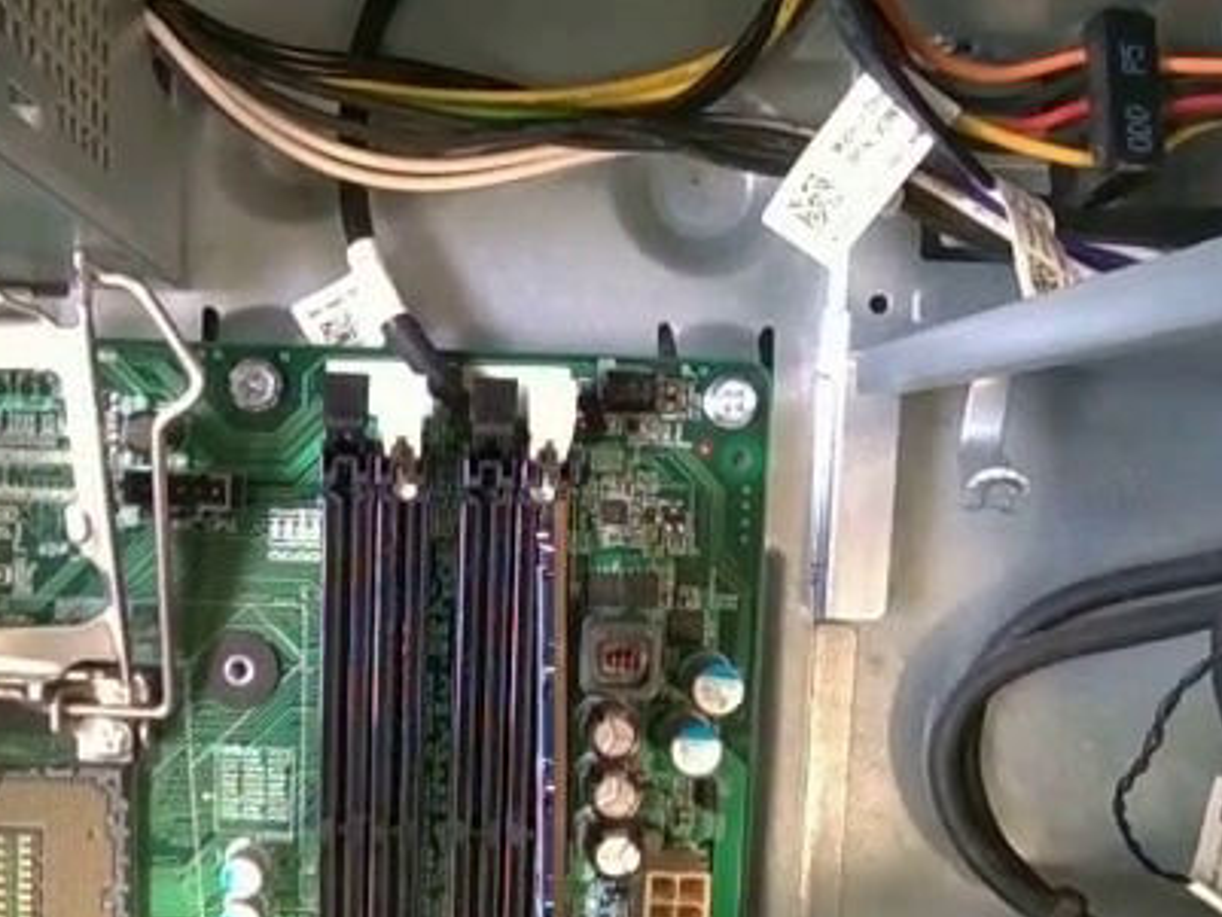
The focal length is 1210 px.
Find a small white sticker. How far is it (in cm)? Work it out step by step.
Pixel: (873, 141)
Edges: (808, 145), (887, 202)
Span in pixels = √((887 − 808)² + (202 − 145)²) = 97 px
Actual span ≈ 1.3 cm
Depth = focal length × actual span / span in pixels = 1210 × 1.3 / 97 = 16.2 cm
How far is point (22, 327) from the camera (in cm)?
15.7
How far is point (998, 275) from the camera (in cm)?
18.8
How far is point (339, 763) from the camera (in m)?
0.184
